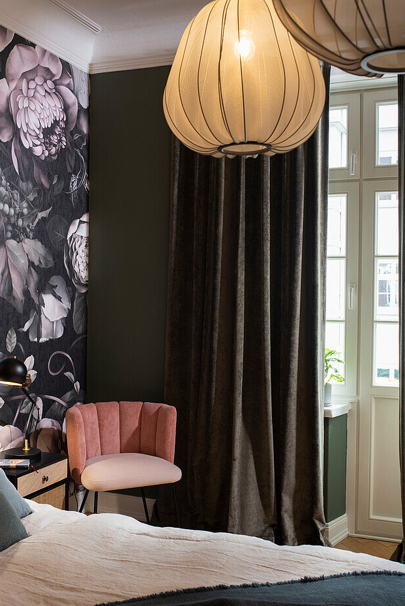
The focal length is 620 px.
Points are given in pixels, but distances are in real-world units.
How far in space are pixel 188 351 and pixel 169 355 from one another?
0.12 meters

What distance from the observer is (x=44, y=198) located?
11.7 feet

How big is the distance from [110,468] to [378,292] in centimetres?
179

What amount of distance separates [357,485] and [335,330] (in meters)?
0.91

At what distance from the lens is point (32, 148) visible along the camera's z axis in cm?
344

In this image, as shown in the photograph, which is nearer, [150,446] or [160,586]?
[160,586]

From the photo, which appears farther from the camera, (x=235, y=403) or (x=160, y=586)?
(x=235, y=403)

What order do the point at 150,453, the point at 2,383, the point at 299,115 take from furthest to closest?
the point at 150,453, the point at 2,383, the point at 299,115

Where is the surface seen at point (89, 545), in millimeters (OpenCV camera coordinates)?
(-368, 793, 2004)

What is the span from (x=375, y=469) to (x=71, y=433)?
1.76 m

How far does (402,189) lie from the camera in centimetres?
318

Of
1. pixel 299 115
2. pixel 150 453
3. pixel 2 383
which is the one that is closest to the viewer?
pixel 299 115

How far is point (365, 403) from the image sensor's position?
11.8ft

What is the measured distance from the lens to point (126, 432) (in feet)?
11.4

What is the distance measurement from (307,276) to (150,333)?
3.47 feet

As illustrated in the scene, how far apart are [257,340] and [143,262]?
91 cm

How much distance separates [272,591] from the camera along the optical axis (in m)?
1.69

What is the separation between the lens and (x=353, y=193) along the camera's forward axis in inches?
142

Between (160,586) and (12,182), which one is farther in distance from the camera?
(12,182)

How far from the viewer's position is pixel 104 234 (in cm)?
396

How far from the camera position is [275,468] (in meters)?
3.42

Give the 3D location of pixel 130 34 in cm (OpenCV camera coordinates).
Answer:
(-45, -167, 383)

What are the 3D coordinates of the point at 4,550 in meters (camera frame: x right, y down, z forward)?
(-0.65, 0.81, 2.00)
